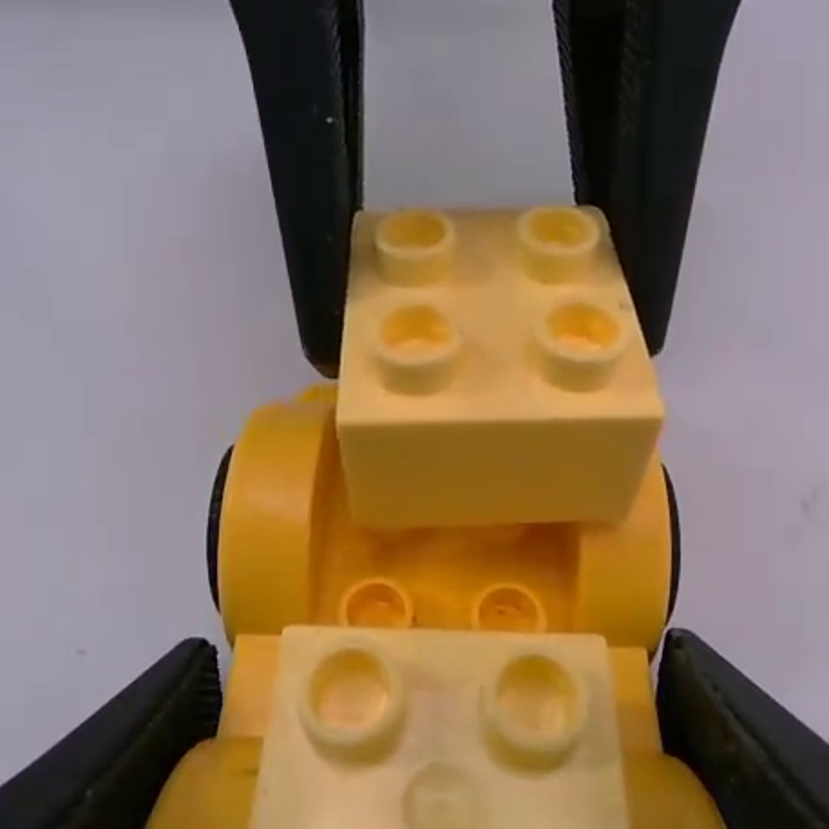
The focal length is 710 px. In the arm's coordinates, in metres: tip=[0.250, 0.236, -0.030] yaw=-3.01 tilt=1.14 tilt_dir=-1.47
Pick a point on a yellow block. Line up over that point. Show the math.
Yellow block: at (498, 469)
Spot straight below the gripper: (434, 677)
Error right in the image ≈ 0.004 m
Error up in the image ≈ 0.009 m
Image right, in the arm's axes = (cos(yaw), sin(yaw)) = (cos(-3.01), sin(-3.01)) = (-0.991, -0.131)
Image up, in the arm's axes = (-sin(yaw), cos(yaw)) = (0.131, -0.991)
Move = error right × image right + error up × image up = 0.004 × (-0.991, -0.131) + 0.009 × (0.131, -0.991) = (-0.003, -0.009) m
Target = tip + move = (0.250, 0.236) + (-0.003, -0.009) = (0.247, 0.227) m
Distance to move = √((-0.003)² + (-0.009)²) = 0.009 m
Already lined up (within 0.02 m)? 0.009 < 0.02, so yes
